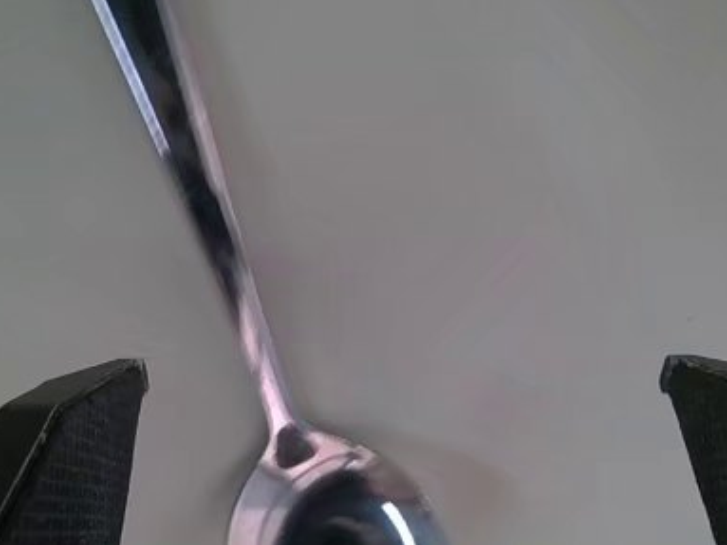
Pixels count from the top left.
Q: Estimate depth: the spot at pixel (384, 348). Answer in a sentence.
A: Measured from the camera, the spot at pixel (384, 348) is 14.5 centimetres away.
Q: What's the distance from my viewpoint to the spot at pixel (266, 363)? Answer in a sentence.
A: The distance between the lens and the spot at pixel (266, 363) is 13.4 centimetres.
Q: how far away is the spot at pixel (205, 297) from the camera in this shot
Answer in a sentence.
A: The camera is separated from the spot at pixel (205, 297) by 12.3 centimetres.
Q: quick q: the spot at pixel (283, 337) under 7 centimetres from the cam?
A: No
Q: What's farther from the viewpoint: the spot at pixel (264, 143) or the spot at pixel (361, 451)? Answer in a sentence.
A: In terms of distance to the camera, between the spot at pixel (264, 143) and the spot at pixel (361, 451) the larger belongs to the spot at pixel (361, 451).
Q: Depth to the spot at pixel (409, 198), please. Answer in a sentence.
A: Looking through the camera, the spot at pixel (409, 198) is about 13.6 centimetres away.
